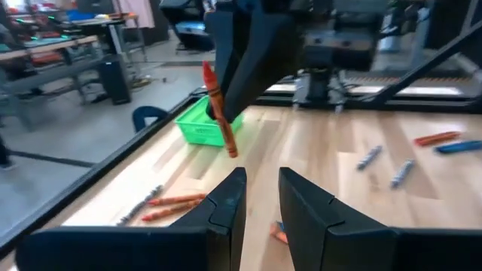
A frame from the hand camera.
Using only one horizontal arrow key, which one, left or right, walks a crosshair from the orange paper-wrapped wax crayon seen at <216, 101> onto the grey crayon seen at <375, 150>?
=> Right
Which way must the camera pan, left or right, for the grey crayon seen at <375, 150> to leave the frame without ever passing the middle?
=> Left
